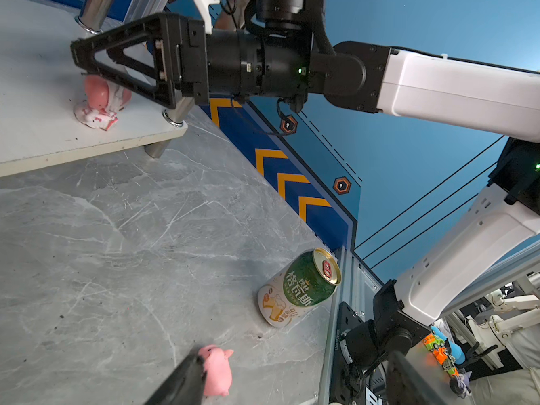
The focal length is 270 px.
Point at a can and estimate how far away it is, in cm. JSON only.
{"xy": [303, 284], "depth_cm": 34.3}
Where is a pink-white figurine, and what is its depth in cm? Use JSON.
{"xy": [109, 96], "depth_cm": 26.1}
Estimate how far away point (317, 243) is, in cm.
65.0
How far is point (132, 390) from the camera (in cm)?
23.2
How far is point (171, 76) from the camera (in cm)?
22.4
